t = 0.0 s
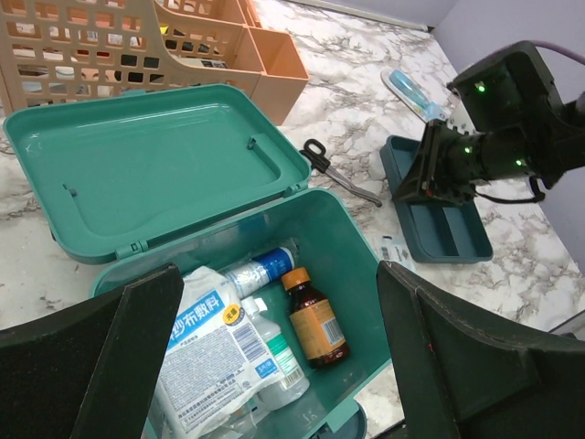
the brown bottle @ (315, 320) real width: 4 cm
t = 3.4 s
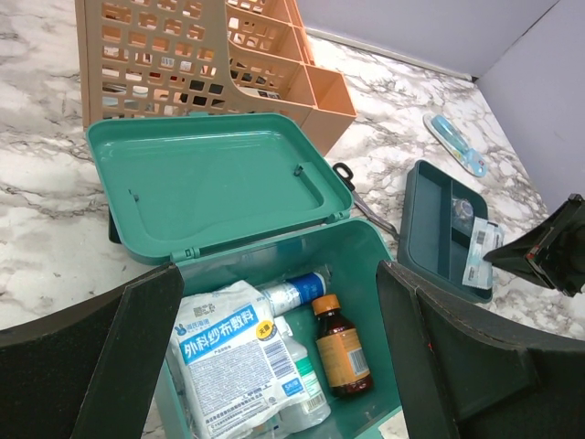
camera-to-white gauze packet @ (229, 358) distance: 28 cm
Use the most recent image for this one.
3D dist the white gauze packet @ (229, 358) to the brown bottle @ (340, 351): 13 cm
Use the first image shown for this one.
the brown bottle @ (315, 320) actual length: 10 cm
